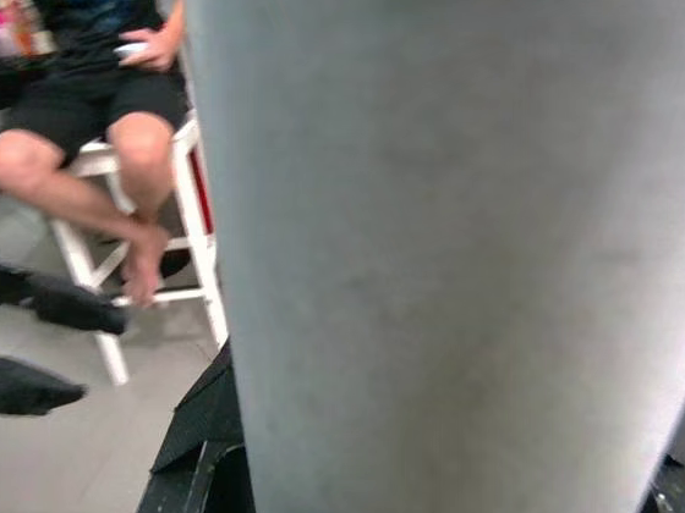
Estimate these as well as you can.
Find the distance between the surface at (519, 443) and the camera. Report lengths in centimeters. 5.9 cm
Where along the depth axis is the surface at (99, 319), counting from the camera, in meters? 0.274 m
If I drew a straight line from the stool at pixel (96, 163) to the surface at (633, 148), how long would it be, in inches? 42.9 in
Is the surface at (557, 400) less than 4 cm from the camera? no
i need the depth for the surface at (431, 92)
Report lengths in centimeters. 4.5 cm
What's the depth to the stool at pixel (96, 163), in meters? 0.984 m
